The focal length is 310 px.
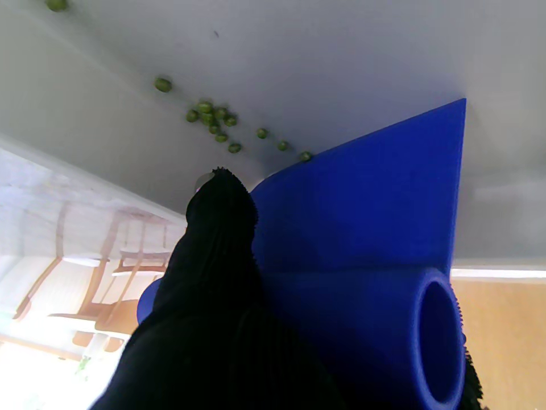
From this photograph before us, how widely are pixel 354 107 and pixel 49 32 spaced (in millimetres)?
112

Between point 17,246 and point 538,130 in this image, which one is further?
point 17,246

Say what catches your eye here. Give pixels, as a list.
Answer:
- scraper (369, 228)

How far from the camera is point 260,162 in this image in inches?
6.79

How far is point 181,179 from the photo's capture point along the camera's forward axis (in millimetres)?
149

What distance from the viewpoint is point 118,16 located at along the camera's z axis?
10.4 centimetres

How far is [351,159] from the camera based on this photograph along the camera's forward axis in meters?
0.132

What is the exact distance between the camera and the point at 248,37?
103mm

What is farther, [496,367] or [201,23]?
[496,367]

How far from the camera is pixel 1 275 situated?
0.739 m

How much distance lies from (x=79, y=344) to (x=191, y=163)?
1.757ft

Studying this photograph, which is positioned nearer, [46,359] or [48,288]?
[46,359]

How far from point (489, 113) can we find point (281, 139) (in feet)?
0.289

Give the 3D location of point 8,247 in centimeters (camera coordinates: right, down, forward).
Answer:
(-54.5, 8.8, 67.2)

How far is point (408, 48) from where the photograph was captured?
9.8 centimetres

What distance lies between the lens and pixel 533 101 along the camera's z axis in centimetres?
10.7

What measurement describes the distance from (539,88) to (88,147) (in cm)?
16.3

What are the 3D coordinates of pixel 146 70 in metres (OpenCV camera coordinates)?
(-0.049, -0.052, 0.124)
